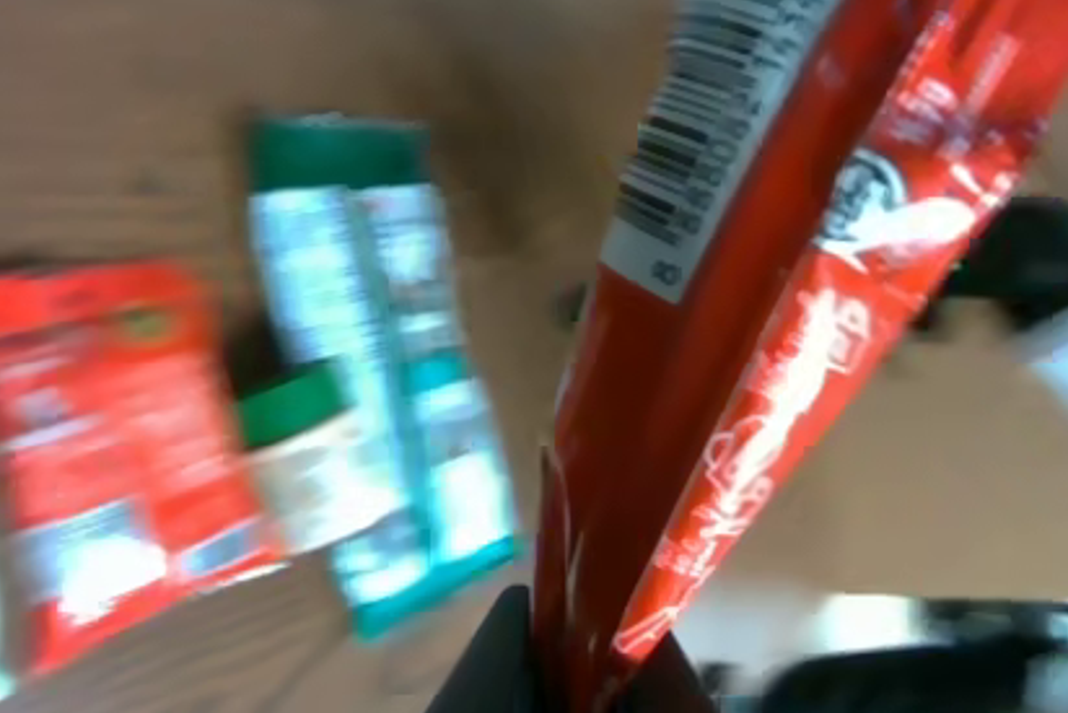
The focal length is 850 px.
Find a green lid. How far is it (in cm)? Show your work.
Location: (304, 400)
Endpoints: (242, 431), (335, 384)
Size in the image = √((335 − 242)² + (431 − 384)²) = 104 px
Actual size ≈ 4.8 cm
Depth = focal length × actual size ÷ size in the image = 850 × 4.8 ÷ 104 = 39.2 cm
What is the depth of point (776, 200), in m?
0.065
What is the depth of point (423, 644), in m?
0.520
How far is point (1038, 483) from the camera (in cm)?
92.5
